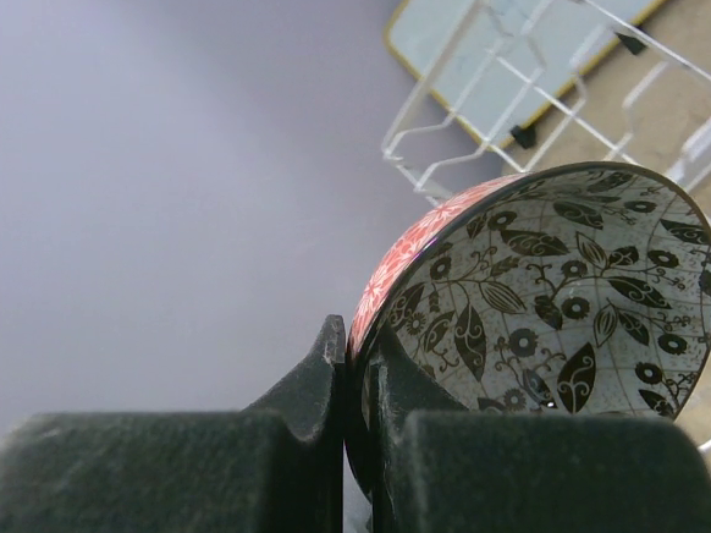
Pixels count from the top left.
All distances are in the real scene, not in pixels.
Q: Give me the direct distance from pixel (351, 361) to pixel (269, 245). Round it.
A: Going straight from pixel (351, 361) to pixel (269, 245) covers 49cm.
Q: Looking at this photo, is pixel (689, 186) farther from the camera than pixel (351, 361)? (Y/N)
A: Y
Q: Under 110cm from the camera, pixel (150, 276)? (Y/N)
A: Y
Q: Checking: how far is pixel (430, 236) from my camera right now? Round it.
A: The range from the camera to pixel (430, 236) is 11cm.
Q: How far off is pixel (29, 358) from whoever took this picture? Round it.
A: The range from the camera to pixel (29, 358) is 51cm.
